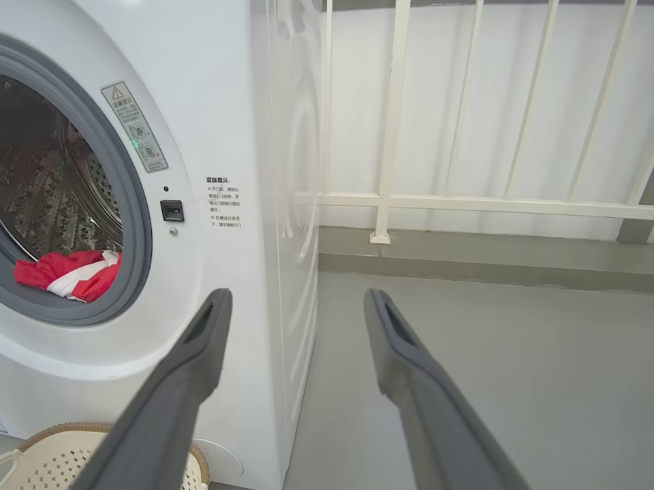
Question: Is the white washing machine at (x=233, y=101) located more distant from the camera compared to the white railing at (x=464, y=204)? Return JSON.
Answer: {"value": false}

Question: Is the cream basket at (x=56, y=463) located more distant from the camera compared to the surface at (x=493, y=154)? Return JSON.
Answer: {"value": false}

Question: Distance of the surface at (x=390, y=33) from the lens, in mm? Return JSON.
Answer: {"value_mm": 1112}

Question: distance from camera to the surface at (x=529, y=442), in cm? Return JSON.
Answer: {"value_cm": 62.2}

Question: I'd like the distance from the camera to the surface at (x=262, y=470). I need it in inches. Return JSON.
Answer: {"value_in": 17.9}

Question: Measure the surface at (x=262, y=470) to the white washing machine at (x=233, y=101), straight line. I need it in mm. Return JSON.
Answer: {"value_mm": 483}

